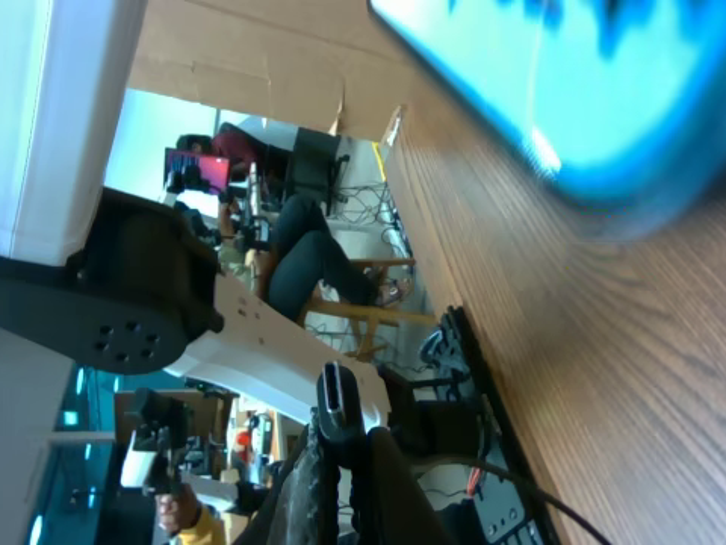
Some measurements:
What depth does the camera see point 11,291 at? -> 23.8 cm
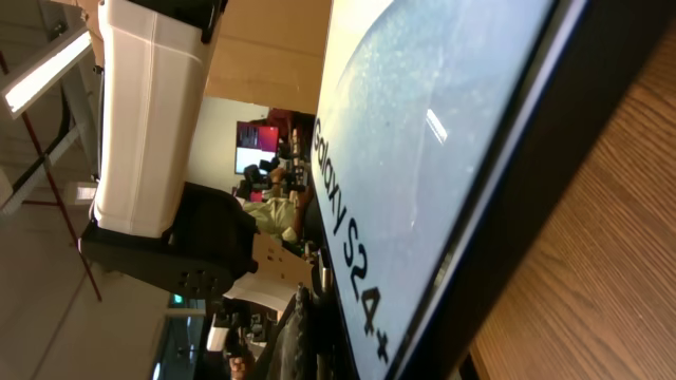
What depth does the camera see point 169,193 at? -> 26.5 cm
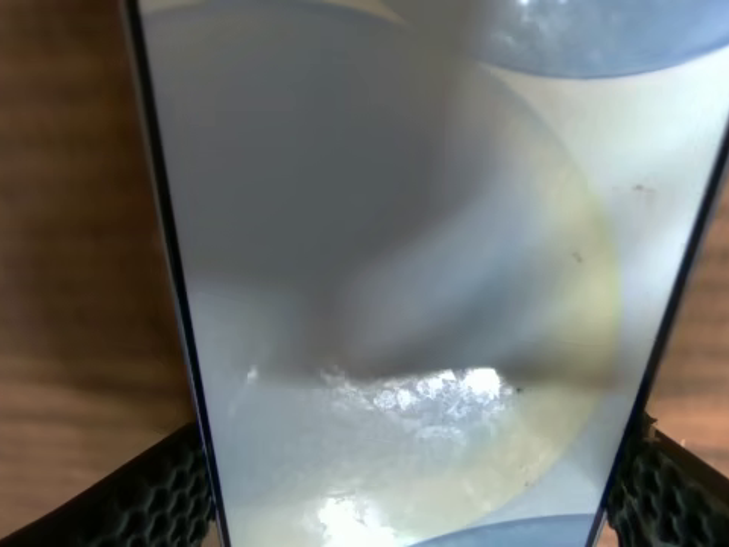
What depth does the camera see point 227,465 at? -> 9.3 cm
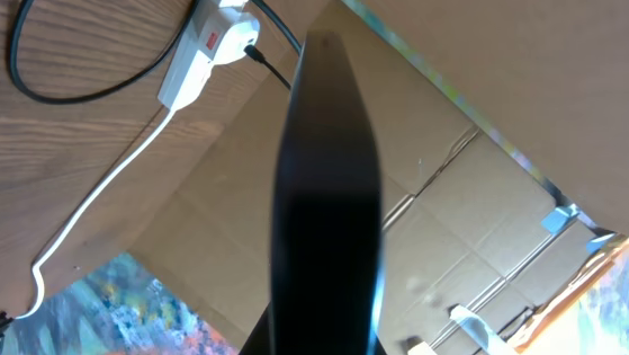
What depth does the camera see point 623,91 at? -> 39.7 cm
